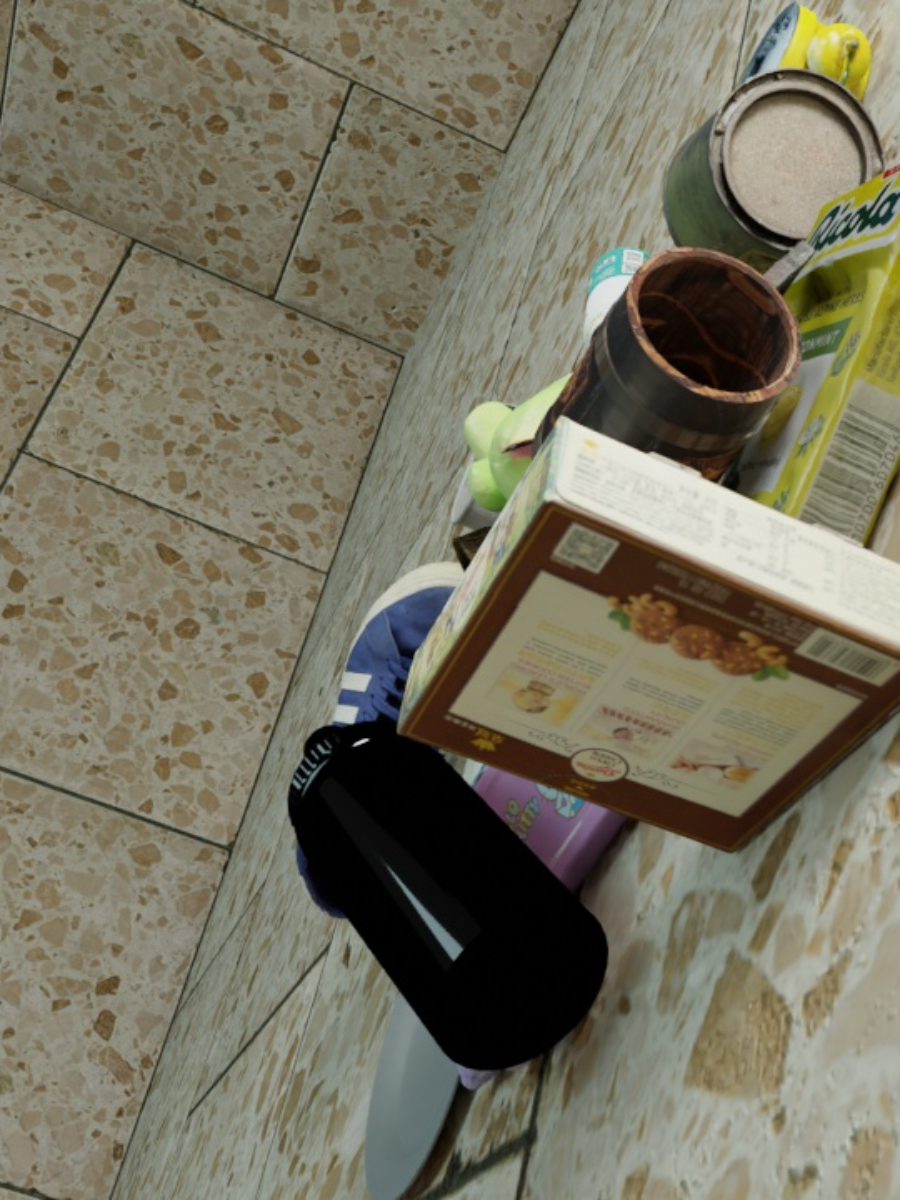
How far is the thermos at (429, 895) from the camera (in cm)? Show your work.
Edges: (306, 744), (576, 1027)
Real size across the line of sight ~ 18.7 cm
Size in pixels = sqrt((576 - 306)**2 + (1027 - 744)**2) = 391 px
Focal length ~ 1530 px
Depth = focal length * real size / size in pixels = 1530 * 18.7 / 391 = 73.2 cm
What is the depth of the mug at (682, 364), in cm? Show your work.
Edges: (532, 452), (780, 293)
Real size across the line of sight ~ 12.4 cm
Size in pixels = sqrt((780 - 532)**2 + (452 - 293)**2) = 295 px
Depth = focal length * real size / size in pixels = 1530 * 12.4 / 295 = 64.3 cm
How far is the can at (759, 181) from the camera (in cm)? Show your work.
Edges: (675, 244), (848, 91)
Real size across the line of sight ~ 11.4 cm
Size in pixels = sqrt((848 - 675)**2 + (244 - 91)**2) = 231 px
Depth = focal length * real size / size in pixels = 1530 * 11.4 / 231 = 75.5 cm
